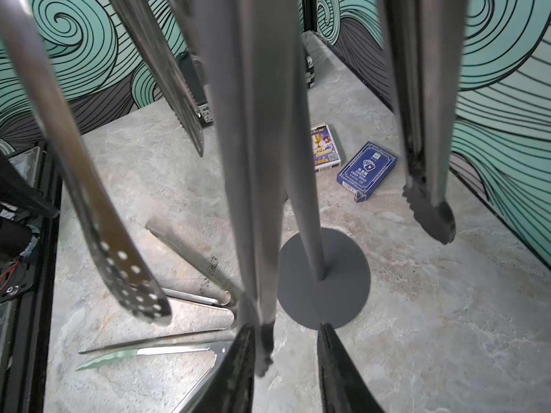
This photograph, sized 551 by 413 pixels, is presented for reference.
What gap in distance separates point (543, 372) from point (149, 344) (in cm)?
50.5

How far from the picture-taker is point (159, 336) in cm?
35.3

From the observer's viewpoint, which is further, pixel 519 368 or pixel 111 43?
pixel 111 43

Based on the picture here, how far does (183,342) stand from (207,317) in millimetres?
45

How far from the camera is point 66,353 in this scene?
0.364m

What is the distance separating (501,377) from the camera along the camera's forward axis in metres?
0.267

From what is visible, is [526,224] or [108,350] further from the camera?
[108,350]

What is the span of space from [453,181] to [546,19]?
0.669 feet

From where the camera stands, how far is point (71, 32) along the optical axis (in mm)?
517

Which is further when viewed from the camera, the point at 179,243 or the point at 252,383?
the point at 179,243

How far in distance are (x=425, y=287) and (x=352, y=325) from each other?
0.115m

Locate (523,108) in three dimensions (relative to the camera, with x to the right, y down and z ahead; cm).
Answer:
(30.9, -11.4, 27.9)

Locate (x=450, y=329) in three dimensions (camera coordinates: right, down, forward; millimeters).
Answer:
(227, 149, 296)

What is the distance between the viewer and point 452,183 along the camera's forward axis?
1.227ft

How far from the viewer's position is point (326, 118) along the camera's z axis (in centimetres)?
49.1

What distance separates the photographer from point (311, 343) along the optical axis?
317mm

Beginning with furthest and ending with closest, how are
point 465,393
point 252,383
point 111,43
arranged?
point 111,43
point 465,393
point 252,383

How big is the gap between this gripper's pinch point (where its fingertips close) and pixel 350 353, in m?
0.264

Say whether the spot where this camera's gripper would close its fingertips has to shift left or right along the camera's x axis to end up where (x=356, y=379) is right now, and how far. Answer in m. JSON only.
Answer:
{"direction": "right", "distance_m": 0.020}

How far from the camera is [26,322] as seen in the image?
1.317 ft

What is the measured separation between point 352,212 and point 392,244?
0.076 meters

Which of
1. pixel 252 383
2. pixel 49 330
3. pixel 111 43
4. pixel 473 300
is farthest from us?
pixel 111 43

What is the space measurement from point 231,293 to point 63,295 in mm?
311

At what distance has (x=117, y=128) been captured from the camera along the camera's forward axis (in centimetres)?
60.3

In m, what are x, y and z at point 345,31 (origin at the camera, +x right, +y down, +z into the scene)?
(0.166, -0.385, 0.538)

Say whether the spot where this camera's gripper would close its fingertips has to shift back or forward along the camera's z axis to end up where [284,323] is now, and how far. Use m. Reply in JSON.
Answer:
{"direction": "forward", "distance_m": 0.237}

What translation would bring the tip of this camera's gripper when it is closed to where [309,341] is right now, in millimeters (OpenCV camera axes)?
(44, 122, 222)
